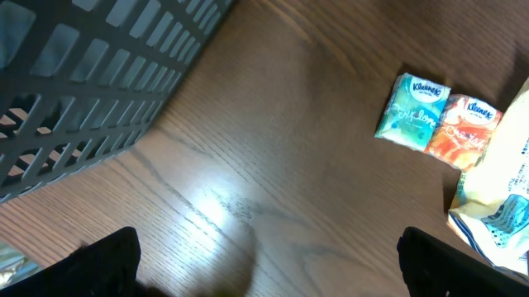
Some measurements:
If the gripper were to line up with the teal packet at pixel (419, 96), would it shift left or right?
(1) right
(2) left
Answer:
(1)
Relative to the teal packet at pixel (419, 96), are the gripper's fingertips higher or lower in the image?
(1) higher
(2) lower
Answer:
(2)
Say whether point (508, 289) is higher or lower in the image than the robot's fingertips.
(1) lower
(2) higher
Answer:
(1)
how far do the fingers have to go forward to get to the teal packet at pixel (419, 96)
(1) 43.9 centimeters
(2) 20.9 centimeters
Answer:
(2)
